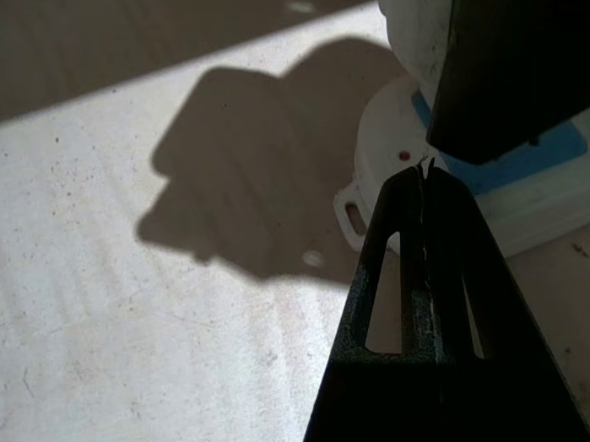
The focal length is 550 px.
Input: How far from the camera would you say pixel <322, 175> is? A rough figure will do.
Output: 191 millimeters
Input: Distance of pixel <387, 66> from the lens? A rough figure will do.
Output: 212 millimeters
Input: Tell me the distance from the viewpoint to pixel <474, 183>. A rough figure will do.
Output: 128 millimeters
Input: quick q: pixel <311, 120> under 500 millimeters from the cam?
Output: yes
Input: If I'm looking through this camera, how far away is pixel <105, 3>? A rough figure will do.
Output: 249 millimeters
